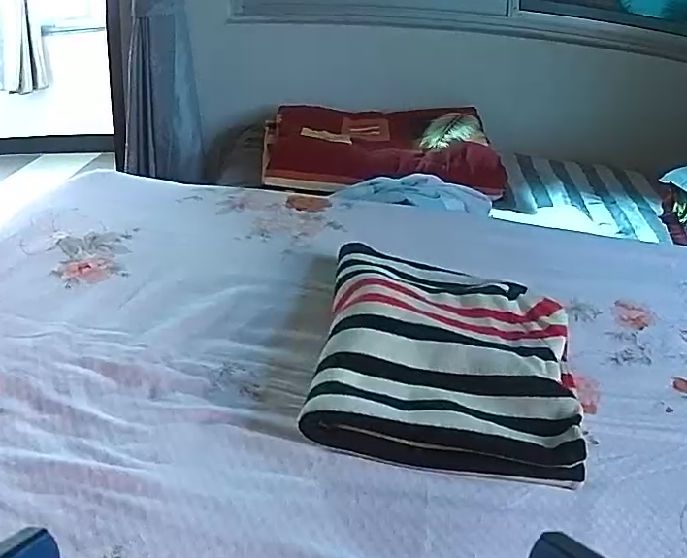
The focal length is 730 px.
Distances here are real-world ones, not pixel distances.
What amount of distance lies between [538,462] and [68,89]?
3696mm

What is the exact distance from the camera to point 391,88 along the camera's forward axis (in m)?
2.193

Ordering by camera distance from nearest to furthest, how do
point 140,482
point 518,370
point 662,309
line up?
point 140,482 < point 518,370 < point 662,309

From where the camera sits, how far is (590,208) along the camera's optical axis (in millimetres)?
1827

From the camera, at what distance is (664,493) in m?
0.503

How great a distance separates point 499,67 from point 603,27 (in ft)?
1.215

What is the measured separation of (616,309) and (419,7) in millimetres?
1622

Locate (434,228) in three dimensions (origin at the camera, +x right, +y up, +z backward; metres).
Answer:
(0.115, 0.065, -0.916)

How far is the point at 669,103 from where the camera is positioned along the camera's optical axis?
6.981 ft

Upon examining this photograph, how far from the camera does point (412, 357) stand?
57.3 centimetres

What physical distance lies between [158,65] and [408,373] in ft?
5.869

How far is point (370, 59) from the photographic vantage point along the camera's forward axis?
216.9cm

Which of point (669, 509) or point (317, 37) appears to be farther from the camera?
point (317, 37)

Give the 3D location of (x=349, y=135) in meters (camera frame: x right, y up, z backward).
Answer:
(0.020, 0.403, -1.999)

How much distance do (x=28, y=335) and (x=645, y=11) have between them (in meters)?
2.347

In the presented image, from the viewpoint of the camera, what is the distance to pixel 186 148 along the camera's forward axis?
7.241 feet

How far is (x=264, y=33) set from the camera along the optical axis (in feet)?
7.070

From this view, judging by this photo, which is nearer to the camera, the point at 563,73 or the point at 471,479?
the point at 471,479

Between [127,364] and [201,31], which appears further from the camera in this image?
[201,31]

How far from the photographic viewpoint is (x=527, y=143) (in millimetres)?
2216

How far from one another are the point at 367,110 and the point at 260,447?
181.4 centimetres

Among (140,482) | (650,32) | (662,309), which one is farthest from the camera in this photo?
(650,32)

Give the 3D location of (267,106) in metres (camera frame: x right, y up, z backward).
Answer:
(-0.234, 0.548, -2.228)
